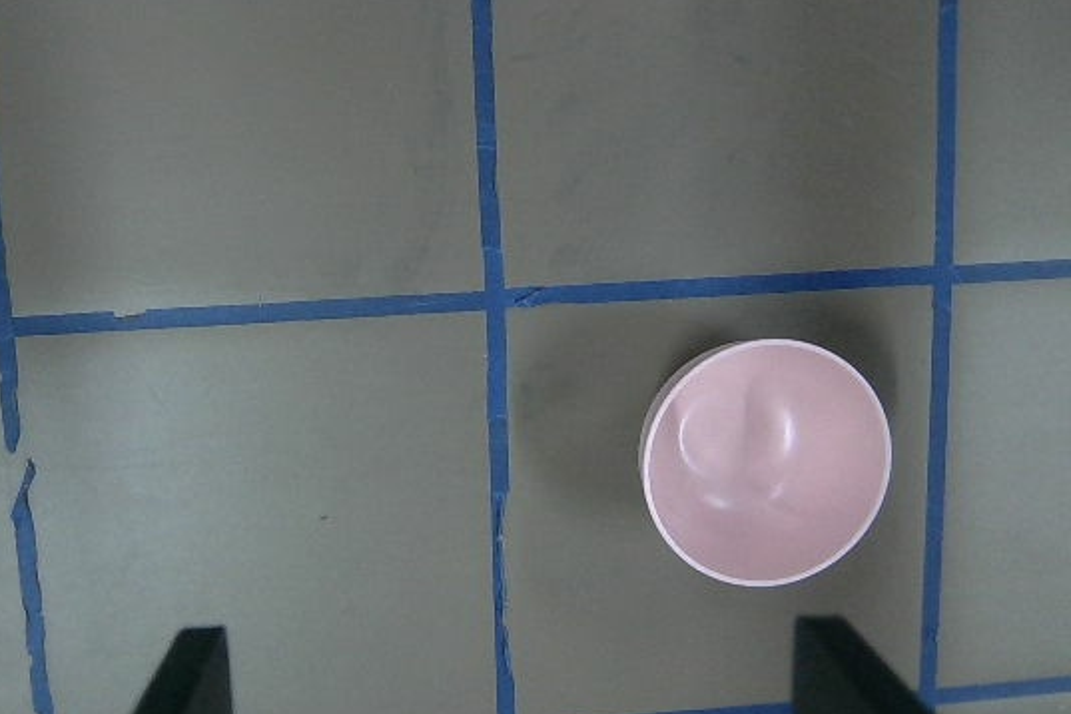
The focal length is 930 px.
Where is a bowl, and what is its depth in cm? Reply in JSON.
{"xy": [766, 451], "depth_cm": 47.8}
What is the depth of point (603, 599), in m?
0.494
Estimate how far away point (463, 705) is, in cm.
49.7
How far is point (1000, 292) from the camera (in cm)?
48.4
